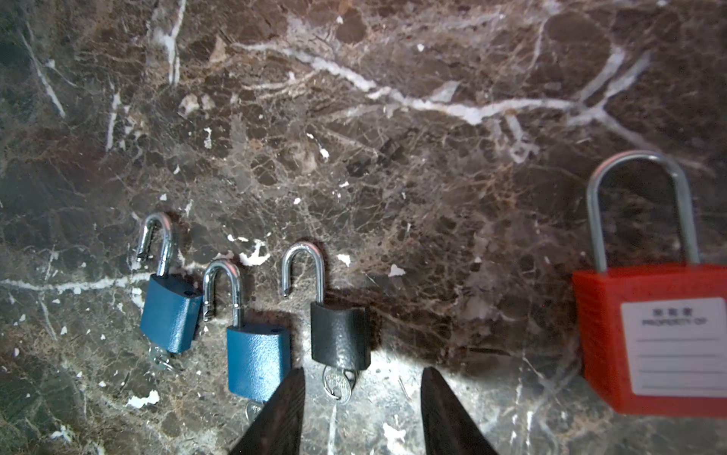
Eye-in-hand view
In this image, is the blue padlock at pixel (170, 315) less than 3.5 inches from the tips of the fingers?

No.

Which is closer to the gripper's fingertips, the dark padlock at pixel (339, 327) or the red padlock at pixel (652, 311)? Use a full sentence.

Considering the dark padlock at pixel (339, 327) and the red padlock at pixel (652, 311), the one nearest the gripper tips turns out to be the dark padlock.

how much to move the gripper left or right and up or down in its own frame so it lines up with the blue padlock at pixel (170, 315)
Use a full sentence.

The alignment correction needed for the blue padlock at pixel (170, 315) in the end effector's frame is 4.4 inches to the left and 0.8 inches down.

